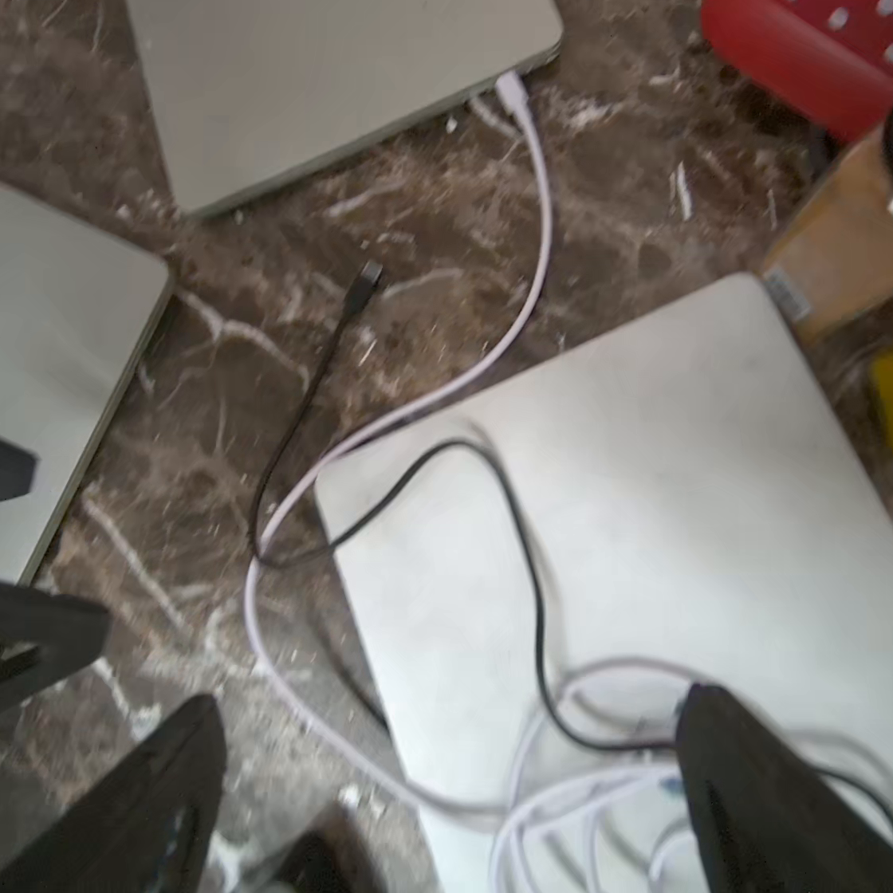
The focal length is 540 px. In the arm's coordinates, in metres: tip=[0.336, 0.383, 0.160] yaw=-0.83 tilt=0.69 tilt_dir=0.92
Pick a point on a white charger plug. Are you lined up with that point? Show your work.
White charger plug: pixel (508, 90)
Spot straight below the gripper: (503, 616)
Gap right in the image: about 0.004 m
Gap up in the image: about 0.227 m
Image right, in the arm's axes = (cos(yaw), sin(yaw)) = (cos(-0.83), sin(-0.83)) = (0.675, -0.738)
Image up, in the arm's axes = (-sin(yaw), cos(yaw)) = (0.738, 0.675)
Move = gap right * image right + gap up * image up = 0.004 * (0.675, -0.738) + 0.227 * (0.738, 0.675) = (0.170, 0.150) m
New position = tip + move = (0.336, 0.383) + (0.170, 0.150) = (0.506, 0.533) m
Length of the move = sqrt(0.170^2 + 0.150^2) = 0.227 m
Lined up (within 0.02 m)? 0.227 >= 0.02, so no
